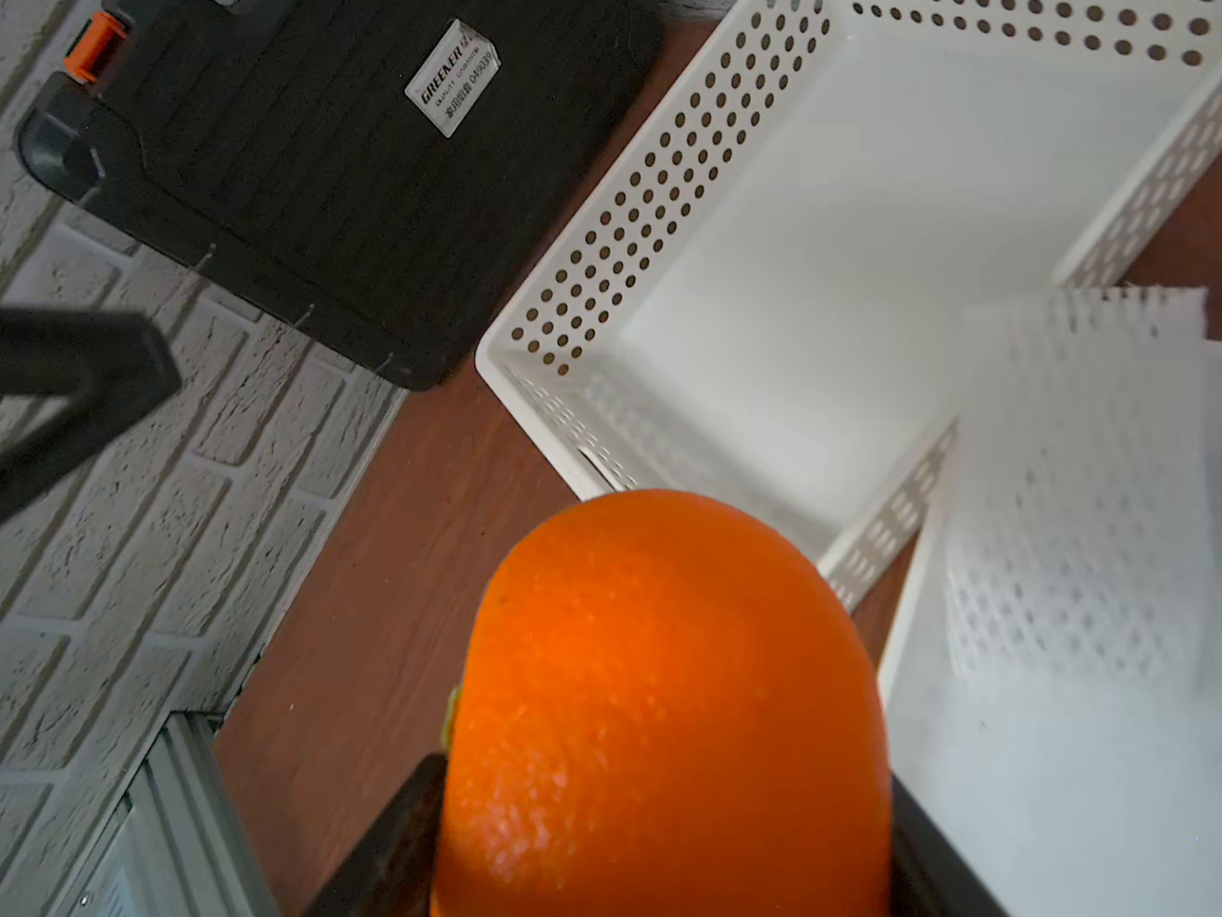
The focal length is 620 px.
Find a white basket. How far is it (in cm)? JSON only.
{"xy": [937, 146], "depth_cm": 35.9}
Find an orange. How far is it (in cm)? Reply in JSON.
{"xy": [666, 818], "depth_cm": 6.4}
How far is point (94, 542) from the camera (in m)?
0.490
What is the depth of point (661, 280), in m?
0.439
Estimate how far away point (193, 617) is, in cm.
55.5
